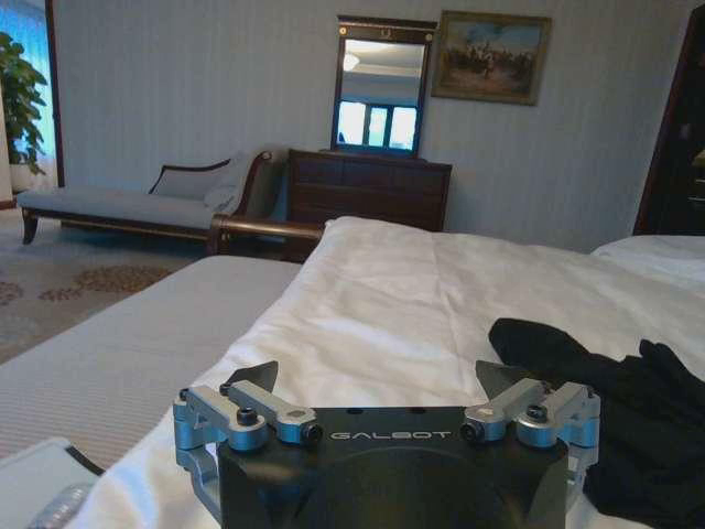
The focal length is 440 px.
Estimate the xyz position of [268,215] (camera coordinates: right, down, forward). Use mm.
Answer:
(-691, -434, 3452)

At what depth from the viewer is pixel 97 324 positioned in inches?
37.95

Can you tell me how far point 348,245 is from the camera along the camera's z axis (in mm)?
1252

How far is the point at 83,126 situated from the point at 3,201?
1.33 metres

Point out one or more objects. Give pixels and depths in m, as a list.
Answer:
- black clothes (617,409): 0.416 m

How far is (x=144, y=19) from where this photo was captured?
3413 millimetres

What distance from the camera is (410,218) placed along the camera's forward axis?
10.246 feet

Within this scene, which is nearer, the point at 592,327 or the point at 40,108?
the point at 592,327

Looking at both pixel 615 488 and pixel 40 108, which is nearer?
pixel 615 488

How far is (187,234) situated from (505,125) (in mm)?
2527

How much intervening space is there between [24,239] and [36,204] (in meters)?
0.29

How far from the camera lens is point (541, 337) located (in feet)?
1.69

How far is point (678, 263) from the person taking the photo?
1267mm

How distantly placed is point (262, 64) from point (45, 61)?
8.716ft

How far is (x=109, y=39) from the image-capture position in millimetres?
3475

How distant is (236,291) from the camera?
1273 mm

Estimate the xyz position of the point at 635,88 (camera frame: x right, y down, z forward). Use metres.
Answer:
(2.098, -1.360, 3.230)

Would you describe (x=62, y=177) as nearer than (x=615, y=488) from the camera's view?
No
